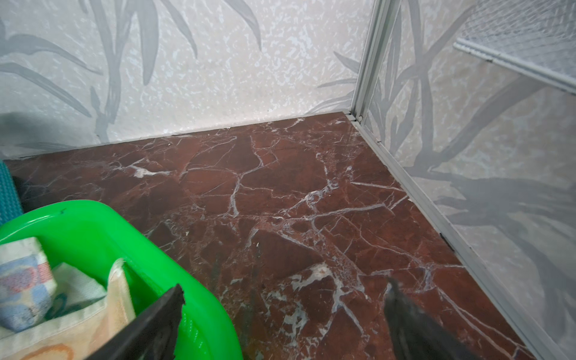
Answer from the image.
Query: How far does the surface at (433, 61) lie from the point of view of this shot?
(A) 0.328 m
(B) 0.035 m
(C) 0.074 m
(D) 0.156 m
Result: A
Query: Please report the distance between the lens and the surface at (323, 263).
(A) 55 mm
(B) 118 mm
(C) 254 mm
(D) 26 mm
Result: C
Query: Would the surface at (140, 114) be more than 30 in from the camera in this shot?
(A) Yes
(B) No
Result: B
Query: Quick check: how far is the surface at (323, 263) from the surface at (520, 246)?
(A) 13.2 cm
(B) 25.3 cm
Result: B
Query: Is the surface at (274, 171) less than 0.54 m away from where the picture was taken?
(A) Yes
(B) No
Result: A
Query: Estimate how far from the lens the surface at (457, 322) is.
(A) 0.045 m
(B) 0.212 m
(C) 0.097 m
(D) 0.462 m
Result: B
